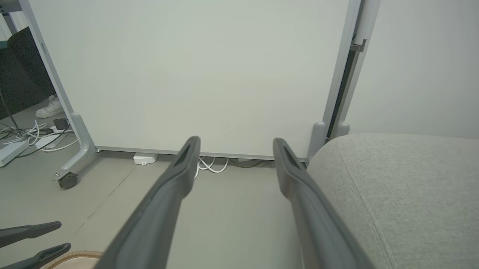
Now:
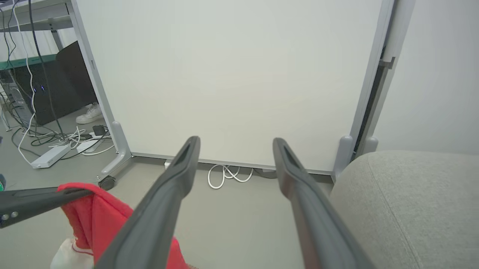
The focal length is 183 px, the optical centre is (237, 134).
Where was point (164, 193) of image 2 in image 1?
on the gripper
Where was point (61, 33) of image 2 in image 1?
[16, 16]
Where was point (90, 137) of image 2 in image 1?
[51, 132]
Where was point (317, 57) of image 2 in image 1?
[289, 39]
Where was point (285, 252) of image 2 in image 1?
[259, 241]
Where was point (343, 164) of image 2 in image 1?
[316, 150]
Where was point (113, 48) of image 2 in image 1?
[65, 28]
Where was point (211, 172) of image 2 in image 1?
hidden
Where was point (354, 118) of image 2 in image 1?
[327, 103]
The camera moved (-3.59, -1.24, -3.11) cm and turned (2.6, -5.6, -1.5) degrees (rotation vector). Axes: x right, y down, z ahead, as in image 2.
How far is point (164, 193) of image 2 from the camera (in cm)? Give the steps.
Same point in image 1: it moves with the camera, so can't triangulate
Depth ≈ 7.2 cm
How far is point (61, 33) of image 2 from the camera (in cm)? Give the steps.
Same point in image 1: (16, 16)
Lens distortion: too large to triangulate
Depth ≈ 145.6 cm
